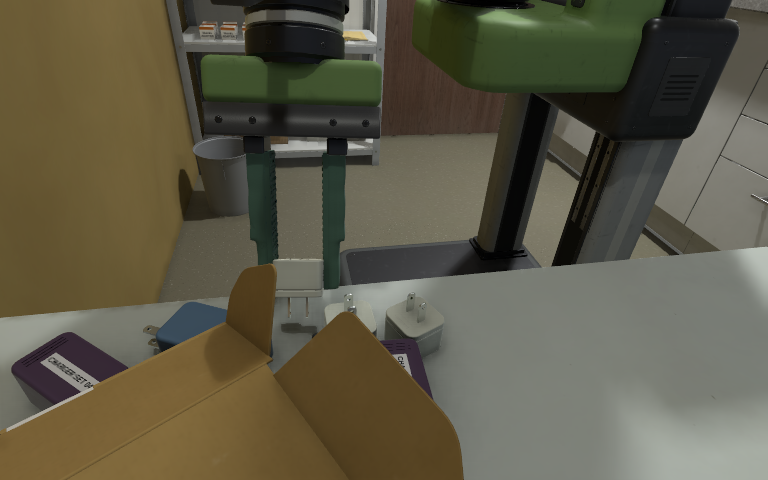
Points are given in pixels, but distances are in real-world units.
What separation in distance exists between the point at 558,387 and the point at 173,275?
4.855 ft

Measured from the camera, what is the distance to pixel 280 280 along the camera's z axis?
0.304 meters

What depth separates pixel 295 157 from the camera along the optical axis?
2.231 m

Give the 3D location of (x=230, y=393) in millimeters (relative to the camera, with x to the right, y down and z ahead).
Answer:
(-64, 64, 184)

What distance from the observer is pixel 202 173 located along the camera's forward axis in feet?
5.746

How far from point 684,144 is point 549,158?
91.8 cm

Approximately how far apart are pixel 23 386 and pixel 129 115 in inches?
48.57

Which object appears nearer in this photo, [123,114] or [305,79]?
[305,79]

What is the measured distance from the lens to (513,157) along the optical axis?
1.065 meters

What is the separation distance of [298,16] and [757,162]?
168.5 cm

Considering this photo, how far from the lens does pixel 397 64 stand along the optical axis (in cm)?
246.9

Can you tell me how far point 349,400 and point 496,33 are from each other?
1.711 ft

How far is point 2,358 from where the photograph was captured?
0.297m

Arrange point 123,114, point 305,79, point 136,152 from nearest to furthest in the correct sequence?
1. point 305,79
2. point 123,114
3. point 136,152

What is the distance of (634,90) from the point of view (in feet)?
2.010

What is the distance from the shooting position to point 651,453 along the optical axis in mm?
264

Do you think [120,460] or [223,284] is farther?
[223,284]

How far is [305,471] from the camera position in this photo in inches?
6.60

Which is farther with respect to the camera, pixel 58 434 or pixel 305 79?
pixel 305 79

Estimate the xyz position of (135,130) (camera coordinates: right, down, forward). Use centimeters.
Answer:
(-74.4, -32.8, 131.7)

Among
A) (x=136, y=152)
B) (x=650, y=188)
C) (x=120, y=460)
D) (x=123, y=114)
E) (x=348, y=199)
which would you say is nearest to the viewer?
(x=120, y=460)

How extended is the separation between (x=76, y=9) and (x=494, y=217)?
1101mm

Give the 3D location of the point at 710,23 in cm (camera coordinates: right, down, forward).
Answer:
(43.4, -28.8, 58.4)
